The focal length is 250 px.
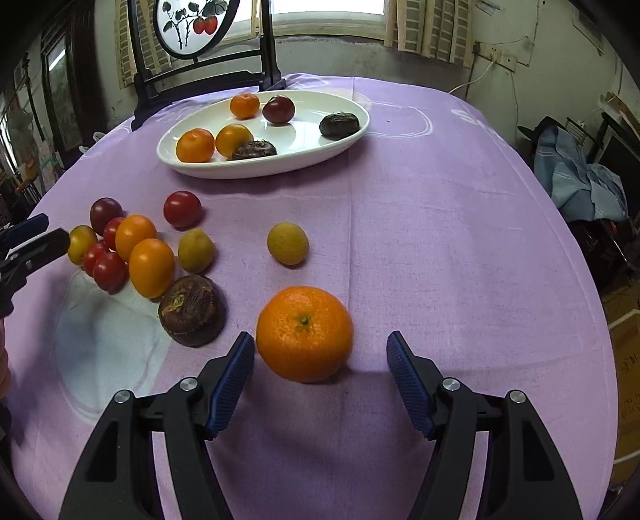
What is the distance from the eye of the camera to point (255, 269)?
0.156 meters

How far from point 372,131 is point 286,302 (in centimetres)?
26.1

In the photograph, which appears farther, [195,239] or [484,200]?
[484,200]

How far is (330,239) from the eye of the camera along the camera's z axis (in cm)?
16.9

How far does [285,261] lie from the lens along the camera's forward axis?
0.150 m

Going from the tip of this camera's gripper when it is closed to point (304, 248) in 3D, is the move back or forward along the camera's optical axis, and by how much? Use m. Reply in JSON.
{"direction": "forward", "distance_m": 0.019}

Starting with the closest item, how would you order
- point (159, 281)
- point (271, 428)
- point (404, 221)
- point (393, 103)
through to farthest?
point (271, 428) < point (159, 281) < point (404, 221) < point (393, 103)

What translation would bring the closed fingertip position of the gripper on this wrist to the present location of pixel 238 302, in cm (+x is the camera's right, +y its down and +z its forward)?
(-5.0, -1.8, 1.1)

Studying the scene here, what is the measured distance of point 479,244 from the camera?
0.530ft

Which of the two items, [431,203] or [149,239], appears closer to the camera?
[149,239]

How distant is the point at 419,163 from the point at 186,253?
22.8 centimetres

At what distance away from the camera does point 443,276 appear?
14.6 centimetres

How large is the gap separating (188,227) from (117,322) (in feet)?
0.315

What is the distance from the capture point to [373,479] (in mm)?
83

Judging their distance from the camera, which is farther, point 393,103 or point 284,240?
point 393,103

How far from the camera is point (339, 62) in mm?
752

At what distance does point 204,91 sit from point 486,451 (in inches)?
26.55

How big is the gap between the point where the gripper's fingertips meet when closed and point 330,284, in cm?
3.5

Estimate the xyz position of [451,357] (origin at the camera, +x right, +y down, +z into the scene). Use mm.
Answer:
(70, 46, 115)

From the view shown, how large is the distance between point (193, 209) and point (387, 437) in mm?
199

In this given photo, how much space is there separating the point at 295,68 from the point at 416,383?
46.31 inches

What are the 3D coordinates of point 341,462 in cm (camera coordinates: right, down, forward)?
(0.9, 8.8, 8.9)

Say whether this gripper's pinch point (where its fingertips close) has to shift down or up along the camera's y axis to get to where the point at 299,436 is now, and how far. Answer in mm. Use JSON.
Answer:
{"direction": "down", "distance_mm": 41}

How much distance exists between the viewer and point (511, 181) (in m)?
0.220

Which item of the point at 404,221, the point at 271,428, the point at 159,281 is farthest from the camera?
the point at 404,221

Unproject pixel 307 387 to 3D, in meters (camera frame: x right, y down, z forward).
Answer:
(-0.007, 0.057, 0.112)

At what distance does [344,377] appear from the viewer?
0.115 metres
